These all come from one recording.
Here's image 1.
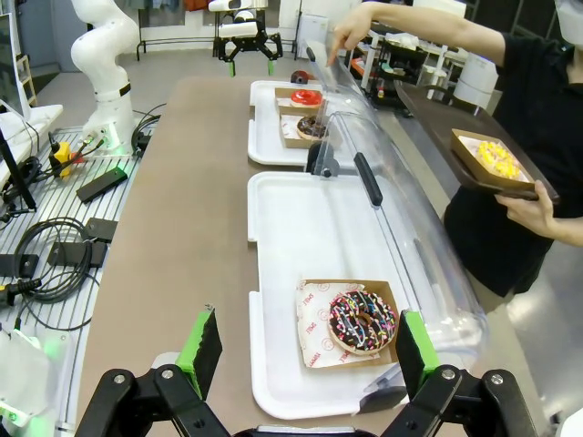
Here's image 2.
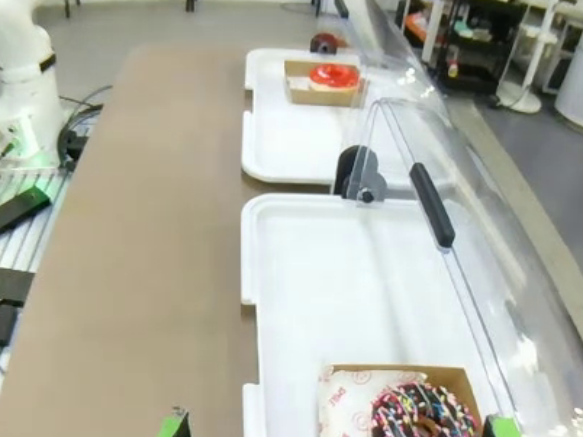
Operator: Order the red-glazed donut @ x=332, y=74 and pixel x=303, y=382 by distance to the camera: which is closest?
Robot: pixel x=303, y=382
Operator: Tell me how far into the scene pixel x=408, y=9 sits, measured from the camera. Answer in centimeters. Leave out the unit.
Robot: 359.0
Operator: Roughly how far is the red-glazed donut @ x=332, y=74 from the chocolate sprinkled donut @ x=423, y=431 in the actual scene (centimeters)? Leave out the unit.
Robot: 70.2
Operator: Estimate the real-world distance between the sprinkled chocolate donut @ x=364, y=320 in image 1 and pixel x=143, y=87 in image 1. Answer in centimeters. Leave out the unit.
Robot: 335.1
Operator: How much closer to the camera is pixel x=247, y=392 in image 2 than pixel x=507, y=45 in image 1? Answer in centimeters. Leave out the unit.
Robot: 9.3
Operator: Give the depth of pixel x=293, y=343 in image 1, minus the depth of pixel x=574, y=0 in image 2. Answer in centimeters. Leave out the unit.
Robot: -270.0
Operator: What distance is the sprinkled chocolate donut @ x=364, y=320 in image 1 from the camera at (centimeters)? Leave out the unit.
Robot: 41.8
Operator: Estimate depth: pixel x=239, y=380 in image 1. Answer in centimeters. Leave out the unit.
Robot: 38.8
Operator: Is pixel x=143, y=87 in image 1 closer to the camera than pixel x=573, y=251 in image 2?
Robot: Nope
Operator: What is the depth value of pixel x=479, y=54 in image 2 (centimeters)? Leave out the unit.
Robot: 318.0
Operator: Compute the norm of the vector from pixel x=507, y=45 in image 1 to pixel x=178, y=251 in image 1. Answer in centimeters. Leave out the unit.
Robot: 78.5
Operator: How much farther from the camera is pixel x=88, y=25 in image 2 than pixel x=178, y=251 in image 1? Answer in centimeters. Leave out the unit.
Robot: 314.7
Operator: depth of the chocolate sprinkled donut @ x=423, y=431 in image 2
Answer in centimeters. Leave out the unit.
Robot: 39.6
